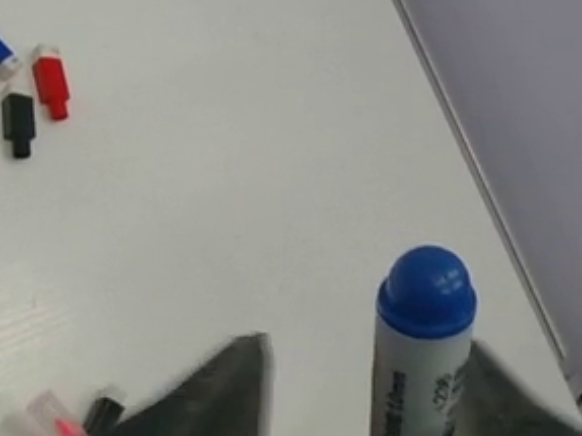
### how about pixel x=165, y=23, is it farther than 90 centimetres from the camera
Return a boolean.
false

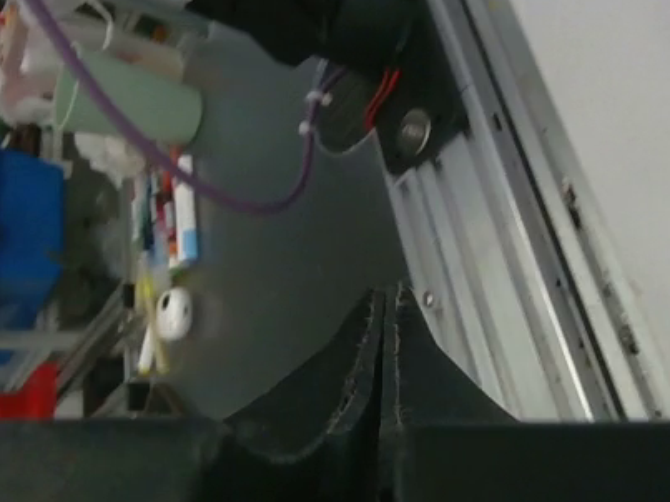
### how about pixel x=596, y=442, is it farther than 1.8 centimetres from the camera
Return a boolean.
true

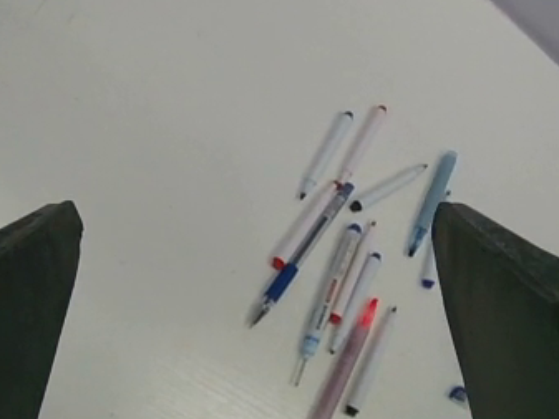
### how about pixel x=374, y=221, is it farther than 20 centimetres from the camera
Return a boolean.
true

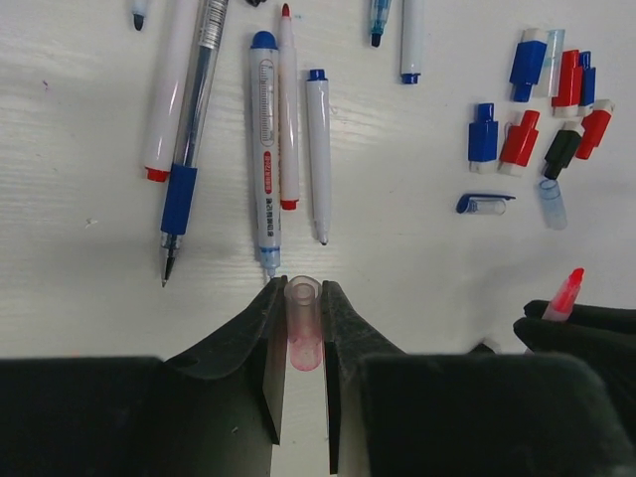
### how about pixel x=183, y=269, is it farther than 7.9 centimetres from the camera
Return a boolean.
true

